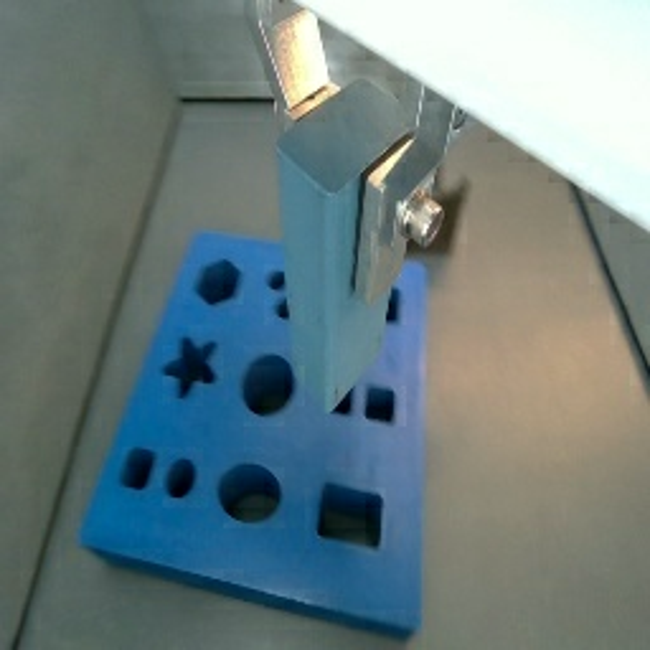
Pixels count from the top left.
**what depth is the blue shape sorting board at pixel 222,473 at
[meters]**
0.283 metres

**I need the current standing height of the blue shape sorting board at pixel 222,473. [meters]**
0.050 metres

